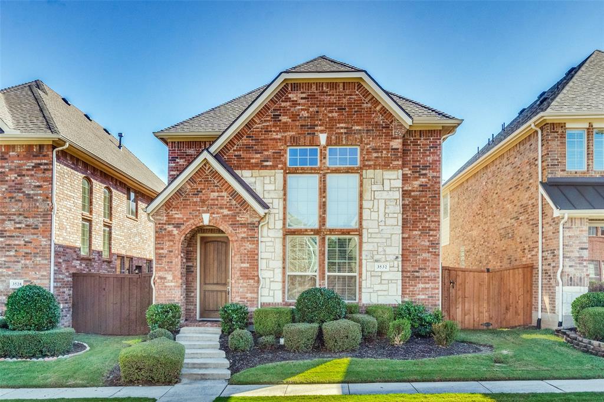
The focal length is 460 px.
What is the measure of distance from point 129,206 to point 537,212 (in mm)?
15016

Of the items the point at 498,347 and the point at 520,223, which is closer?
the point at 498,347

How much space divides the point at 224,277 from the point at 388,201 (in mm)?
5119

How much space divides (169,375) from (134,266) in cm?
1131

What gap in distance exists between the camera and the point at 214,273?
13047 mm

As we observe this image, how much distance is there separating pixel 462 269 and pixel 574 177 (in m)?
4.12

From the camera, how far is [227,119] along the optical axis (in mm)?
14406

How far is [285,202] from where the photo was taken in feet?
41.8

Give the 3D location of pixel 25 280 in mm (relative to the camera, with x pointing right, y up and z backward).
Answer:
(-7711, -2225, -12680)

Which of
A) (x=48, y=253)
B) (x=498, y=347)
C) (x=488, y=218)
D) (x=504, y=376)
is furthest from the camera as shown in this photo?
(x=488, y=218)

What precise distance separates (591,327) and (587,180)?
4505 millimetres

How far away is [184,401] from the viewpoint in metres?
7.64

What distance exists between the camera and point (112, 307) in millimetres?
13430

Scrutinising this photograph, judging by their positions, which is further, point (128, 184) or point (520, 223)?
point (128, 184)

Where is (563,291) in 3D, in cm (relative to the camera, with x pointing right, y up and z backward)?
(696, -242, -1215)

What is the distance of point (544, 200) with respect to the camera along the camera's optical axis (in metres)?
13.1

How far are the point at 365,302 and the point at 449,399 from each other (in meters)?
5.18

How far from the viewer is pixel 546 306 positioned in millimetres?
12781

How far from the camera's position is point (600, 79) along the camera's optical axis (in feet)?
48.1

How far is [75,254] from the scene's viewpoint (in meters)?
14.0

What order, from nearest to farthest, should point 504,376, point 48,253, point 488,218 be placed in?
point 504,376, point 48,253, point 488,218

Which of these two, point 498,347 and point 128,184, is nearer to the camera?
point 498,347

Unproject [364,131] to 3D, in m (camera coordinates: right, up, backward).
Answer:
(1.74, 1.94, -12.73)
